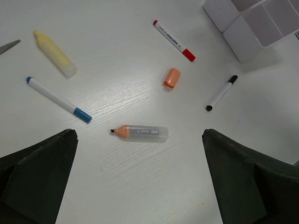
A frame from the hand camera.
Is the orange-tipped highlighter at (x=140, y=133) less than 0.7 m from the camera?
yes

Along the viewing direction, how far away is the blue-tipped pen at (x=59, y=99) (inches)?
The blue-tipped pen at (x=59, y=99) sits about 13.6 in away.

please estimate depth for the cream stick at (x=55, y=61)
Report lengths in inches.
14.4 in.

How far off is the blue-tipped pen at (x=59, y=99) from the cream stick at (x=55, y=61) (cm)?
About 7.2 cm, straight-line.

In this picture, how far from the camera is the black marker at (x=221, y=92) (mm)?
I'd say 460 mm.

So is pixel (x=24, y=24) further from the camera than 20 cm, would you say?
yes

